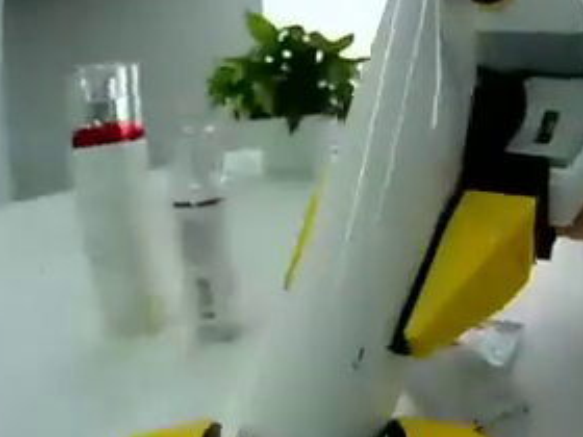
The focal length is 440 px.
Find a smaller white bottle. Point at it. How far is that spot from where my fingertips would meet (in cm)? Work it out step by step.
Where the fingertips would meet: at (284, 391), depth ≈ 12.4 cm
Smaller white bottle: at (198, 155), depth ≈ 23.4 cm
Forward = object depth - fingertip depth = 23.4 - 12.4 = 11.0 cm
Right of the fingertips ≈ -4.8 cm
Down from the fingertips ≈ -8.7 cm
Straight-line distance = √(forward² + right² + down²) = √(11.0² + (-4.8)² + (-8.7)²) = 14.8 cm
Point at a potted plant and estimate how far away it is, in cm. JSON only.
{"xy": [296, 80], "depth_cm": 90.4}
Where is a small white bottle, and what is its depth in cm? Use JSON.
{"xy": [111, 159], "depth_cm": 24.0}
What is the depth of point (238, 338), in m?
0.256
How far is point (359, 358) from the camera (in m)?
0.091
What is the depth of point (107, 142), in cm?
23.8
